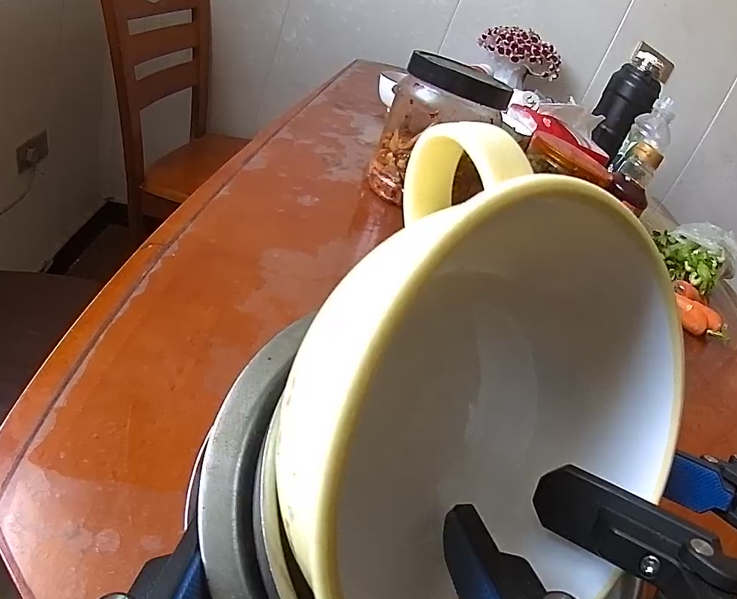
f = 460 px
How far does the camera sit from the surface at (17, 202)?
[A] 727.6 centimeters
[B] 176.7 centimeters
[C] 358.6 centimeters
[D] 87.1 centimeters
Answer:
D
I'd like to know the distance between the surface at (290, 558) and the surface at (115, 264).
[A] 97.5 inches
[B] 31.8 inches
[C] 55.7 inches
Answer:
C
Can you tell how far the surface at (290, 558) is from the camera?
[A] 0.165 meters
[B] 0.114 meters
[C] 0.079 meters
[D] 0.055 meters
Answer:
C
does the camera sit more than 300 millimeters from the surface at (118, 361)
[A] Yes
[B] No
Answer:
B
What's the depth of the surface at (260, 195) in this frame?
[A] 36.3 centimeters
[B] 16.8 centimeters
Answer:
A
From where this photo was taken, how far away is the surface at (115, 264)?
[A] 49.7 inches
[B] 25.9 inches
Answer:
A
